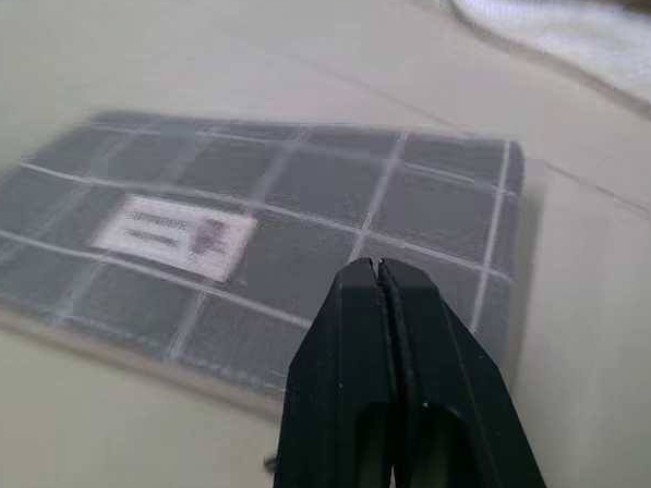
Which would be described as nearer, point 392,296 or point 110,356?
point 392,296

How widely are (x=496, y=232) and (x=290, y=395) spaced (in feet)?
0.371

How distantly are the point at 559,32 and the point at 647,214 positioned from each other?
0.134m

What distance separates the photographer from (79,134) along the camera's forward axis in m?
0.222

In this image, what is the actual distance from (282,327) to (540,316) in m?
0.089

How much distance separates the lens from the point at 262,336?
0.423 feet

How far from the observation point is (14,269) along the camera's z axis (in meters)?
0.157

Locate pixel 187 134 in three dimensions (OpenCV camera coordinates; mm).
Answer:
(-67, -53, 208)

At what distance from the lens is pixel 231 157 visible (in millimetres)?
179

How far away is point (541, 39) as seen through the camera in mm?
267

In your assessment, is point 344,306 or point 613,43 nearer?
point 344,306

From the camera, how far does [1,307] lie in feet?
0.485

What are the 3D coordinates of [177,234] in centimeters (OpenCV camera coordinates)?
(-5.4, -0.3, 15.7)

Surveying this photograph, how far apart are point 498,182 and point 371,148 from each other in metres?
0.053

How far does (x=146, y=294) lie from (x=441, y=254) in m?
0.098

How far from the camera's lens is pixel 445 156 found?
17.6cm

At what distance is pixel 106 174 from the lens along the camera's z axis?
19.2 centimetres

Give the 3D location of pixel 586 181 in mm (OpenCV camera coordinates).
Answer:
(125, -30, 204)

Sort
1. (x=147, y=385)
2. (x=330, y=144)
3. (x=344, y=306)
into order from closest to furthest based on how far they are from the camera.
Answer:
(x=344, y=306) < (x=147, y=385) < (x=330, y=144)

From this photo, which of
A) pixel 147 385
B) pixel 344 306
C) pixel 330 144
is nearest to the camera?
pixel 344 306

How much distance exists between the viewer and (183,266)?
149 millimetres

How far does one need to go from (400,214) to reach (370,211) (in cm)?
1.1

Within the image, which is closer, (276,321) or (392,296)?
(392,296)
